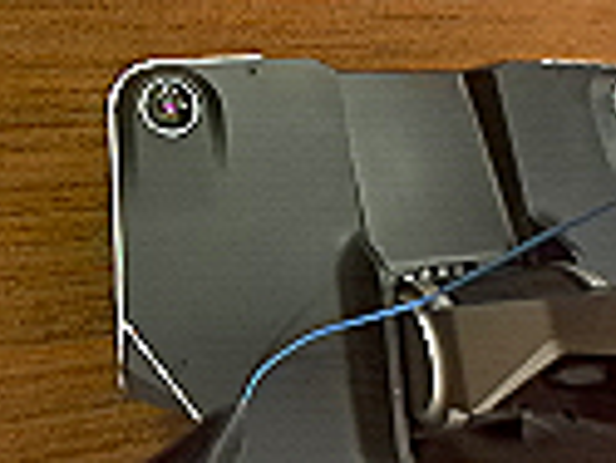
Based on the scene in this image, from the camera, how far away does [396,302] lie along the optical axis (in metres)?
0.39

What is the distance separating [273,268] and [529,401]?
22.6cm

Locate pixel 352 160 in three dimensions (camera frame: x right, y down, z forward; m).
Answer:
(0.044, -0.072, 0.450)

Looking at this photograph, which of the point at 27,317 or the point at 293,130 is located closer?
the point at 293,130

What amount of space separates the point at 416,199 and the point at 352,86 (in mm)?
148

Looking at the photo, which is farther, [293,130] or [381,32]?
[381,32]

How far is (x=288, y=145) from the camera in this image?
0.44m

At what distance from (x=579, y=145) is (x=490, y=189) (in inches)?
4.72

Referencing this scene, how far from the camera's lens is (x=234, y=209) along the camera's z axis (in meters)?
0.42

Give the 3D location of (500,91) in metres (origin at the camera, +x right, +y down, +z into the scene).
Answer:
(0.220, -0.161, 0.515)

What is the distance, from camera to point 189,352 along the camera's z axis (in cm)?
38.1

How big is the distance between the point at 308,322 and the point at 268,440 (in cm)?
10.3

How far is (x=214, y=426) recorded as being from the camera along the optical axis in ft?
0.35

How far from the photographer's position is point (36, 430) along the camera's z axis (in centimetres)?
61.7

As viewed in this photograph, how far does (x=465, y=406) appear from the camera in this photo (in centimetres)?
32.0

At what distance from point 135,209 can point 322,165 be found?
0.18 m

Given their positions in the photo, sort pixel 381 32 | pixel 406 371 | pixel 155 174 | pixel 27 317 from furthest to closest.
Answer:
pixel 381 32
pixel 27 317
pixel 155 174
pixel 406 371

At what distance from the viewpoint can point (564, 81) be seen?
54.0 centimetres

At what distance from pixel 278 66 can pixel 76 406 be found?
0.53m

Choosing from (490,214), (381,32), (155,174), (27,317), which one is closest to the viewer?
(155,174)

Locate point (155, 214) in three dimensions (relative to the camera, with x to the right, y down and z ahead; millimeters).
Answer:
(-137, -15, 401)

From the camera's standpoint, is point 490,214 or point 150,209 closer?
point 150,209

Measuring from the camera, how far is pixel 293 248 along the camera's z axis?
41.8 cm
